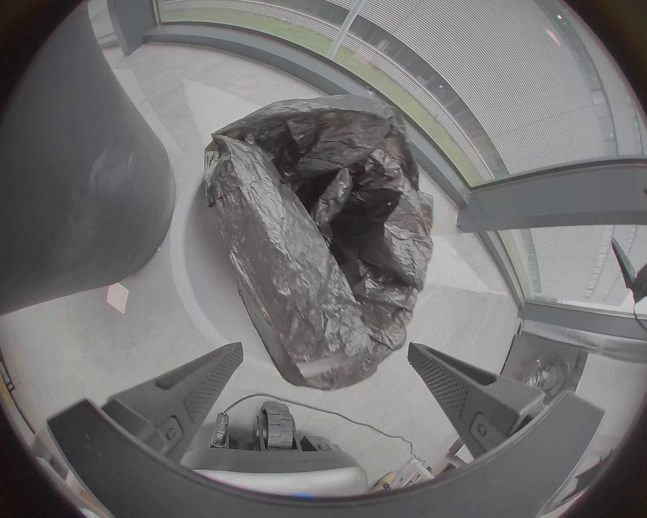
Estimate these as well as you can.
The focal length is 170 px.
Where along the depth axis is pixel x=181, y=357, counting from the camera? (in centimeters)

Looks like 28.6 centimeters.

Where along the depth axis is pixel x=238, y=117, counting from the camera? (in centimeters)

Looks like 30.3 centimeters.

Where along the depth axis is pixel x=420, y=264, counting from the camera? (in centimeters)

Looks like 16.1 centimeters.

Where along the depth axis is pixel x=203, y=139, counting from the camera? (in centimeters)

Looks like 28.3 centimeters.

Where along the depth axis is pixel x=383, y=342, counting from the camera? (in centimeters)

Looks like 14.8 centimeters.

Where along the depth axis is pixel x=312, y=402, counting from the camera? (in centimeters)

Looks like 39.1 centimeters.

